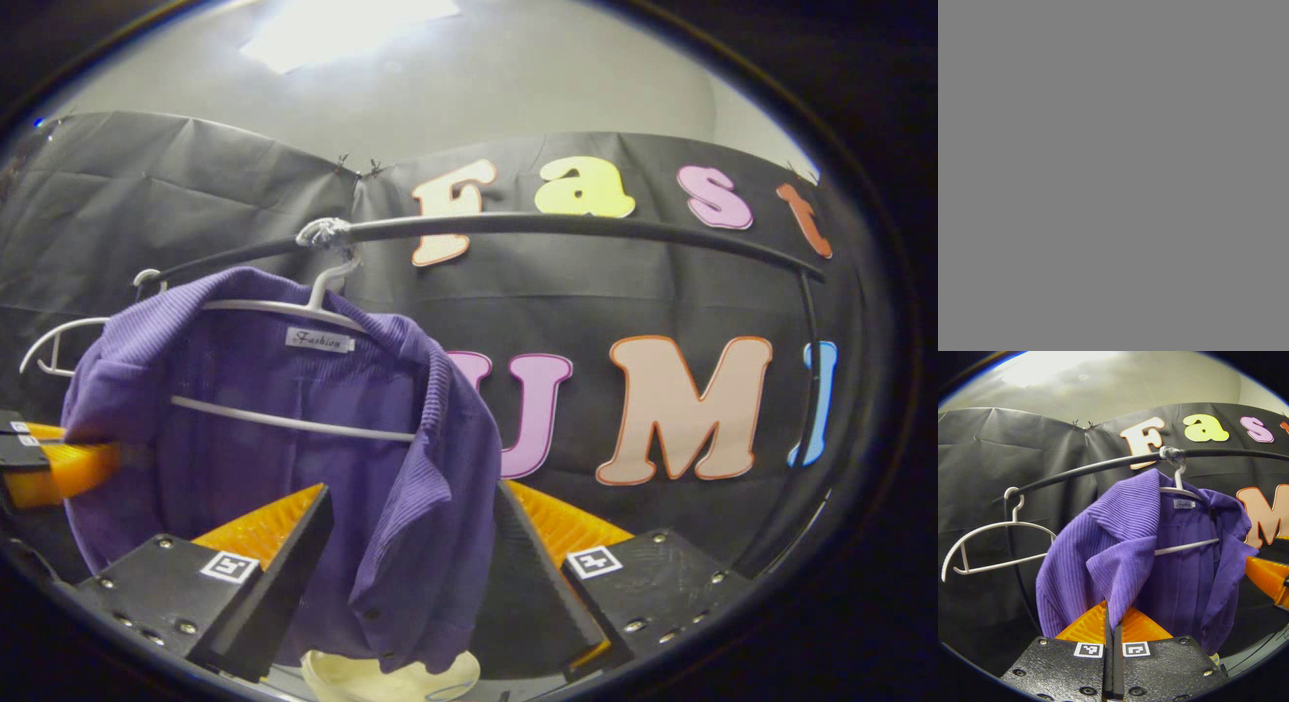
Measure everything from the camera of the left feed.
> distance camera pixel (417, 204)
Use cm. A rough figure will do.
Its depth is about 83 centimetres.
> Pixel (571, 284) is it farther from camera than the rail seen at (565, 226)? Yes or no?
yes
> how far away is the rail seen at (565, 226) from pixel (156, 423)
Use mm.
Estimated: 326 millimetres.
